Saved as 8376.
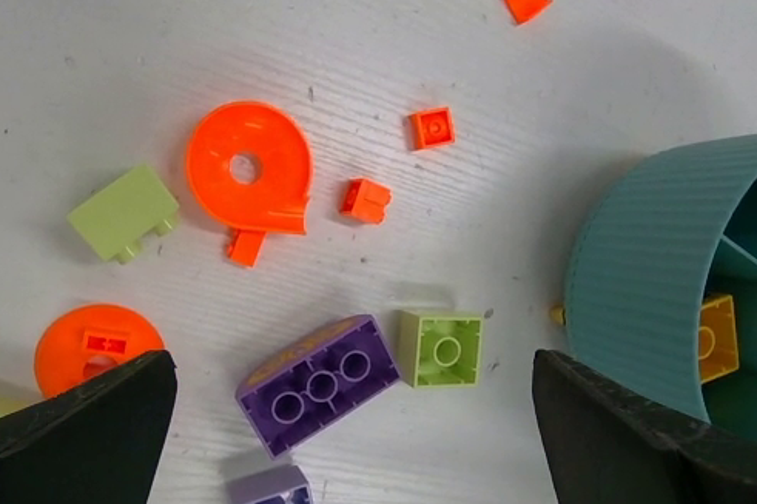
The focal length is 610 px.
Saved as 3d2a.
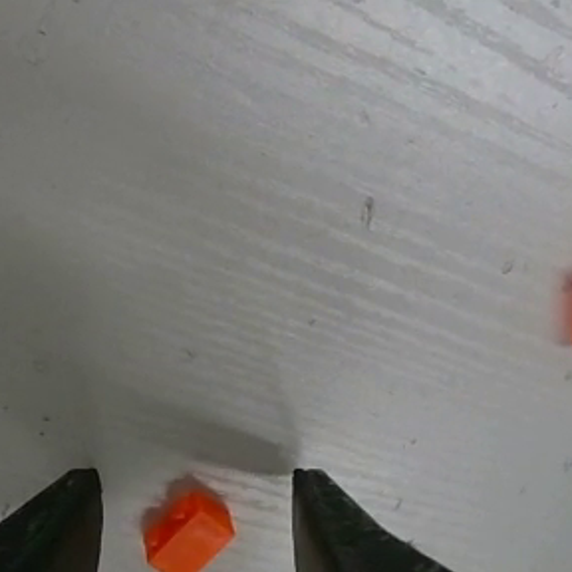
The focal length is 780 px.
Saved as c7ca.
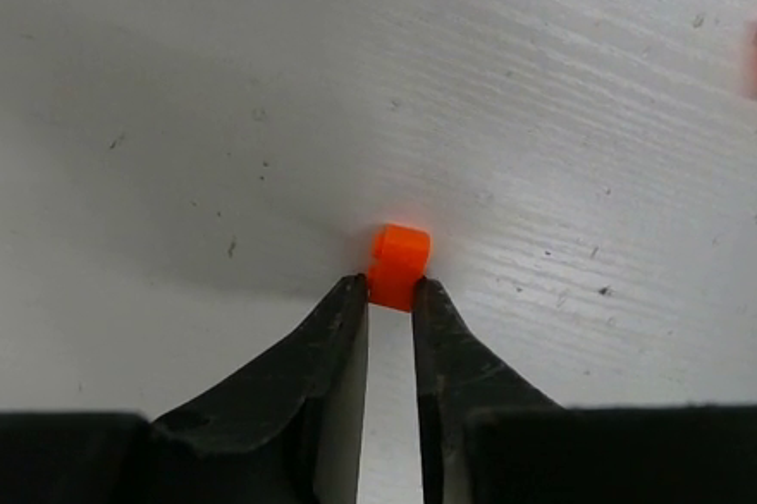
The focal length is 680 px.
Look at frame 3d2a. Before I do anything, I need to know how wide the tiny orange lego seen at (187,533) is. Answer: My estimate is 1.8 cm.
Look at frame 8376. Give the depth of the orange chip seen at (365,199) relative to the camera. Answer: It's 24.8 cm away.
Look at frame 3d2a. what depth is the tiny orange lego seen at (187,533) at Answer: 15.1 cm, roughly.
